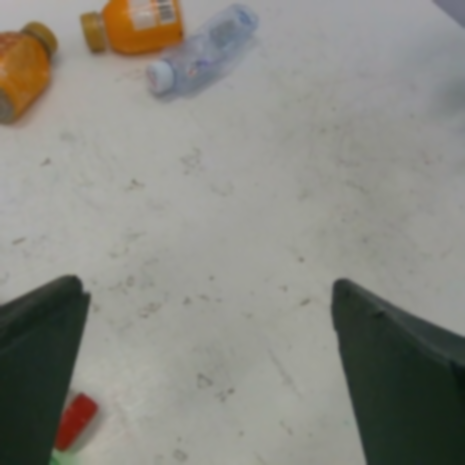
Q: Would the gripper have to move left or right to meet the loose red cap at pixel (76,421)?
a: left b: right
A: a
